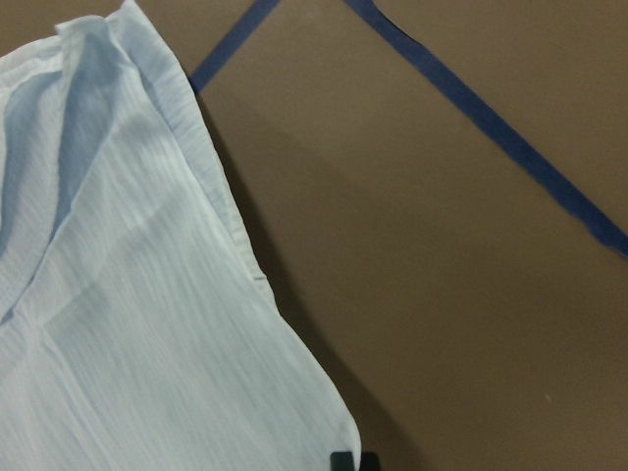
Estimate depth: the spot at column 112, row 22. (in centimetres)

Somewhere near 24.1 centimetres.

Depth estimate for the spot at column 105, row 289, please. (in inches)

The spot at column 105, row 289 sits about 9.3 inches away.

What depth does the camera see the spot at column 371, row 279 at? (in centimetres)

The camera is 21.6 centimetres from the spot at column 371, row 279.

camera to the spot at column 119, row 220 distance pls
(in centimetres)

It's about 23.3 centimetres away.

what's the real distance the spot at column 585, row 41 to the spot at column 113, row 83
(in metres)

It comes to 0.227 metres.

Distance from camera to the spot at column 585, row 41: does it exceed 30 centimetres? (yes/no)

no

